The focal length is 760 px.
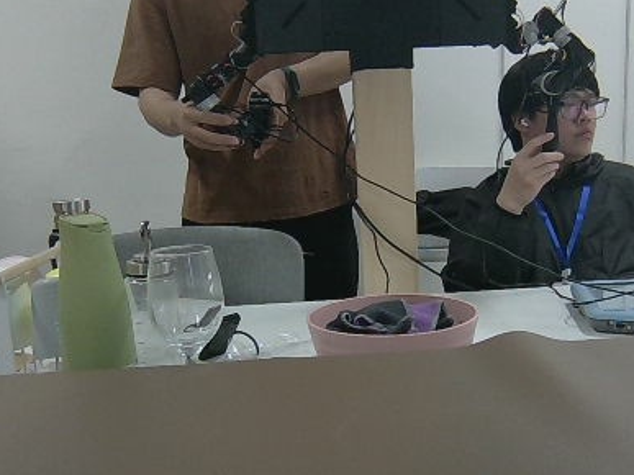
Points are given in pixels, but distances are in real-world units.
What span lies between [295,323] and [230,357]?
214 mm

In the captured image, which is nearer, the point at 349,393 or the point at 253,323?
the point at 349,393

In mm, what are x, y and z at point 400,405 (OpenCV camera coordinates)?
(62, 126, 560)

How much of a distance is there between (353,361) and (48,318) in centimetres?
35.4

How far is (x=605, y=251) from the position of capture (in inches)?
62.15

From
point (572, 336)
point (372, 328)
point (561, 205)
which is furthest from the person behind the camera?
point (561, 205)

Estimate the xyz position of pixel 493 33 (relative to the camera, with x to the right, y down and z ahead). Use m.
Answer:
(0.289, -0.331, 1.258)

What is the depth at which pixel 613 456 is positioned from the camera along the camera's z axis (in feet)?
1.482

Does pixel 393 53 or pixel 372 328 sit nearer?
pixel 372 328

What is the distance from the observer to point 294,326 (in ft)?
4.008

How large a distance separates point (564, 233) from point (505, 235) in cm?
14.0

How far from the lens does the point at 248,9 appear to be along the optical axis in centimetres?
126.4

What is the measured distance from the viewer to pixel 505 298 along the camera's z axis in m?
1.325

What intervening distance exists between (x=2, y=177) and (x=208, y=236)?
142.2cm

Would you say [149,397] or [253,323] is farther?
[253,323]

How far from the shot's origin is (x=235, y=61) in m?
1.356

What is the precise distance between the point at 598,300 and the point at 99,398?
800 millimetres

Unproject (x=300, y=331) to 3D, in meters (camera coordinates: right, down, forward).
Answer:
(-0.025, 0.147, 1.181)

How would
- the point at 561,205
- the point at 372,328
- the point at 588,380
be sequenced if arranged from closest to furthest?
1. the point at 588,380
2. the point at 372,328
3. the point at 561,205

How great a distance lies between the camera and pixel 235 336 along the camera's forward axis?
1100 mm

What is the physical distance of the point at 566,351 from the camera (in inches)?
26.16

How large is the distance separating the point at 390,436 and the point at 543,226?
1189 millimetres

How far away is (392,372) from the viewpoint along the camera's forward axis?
0.634 m
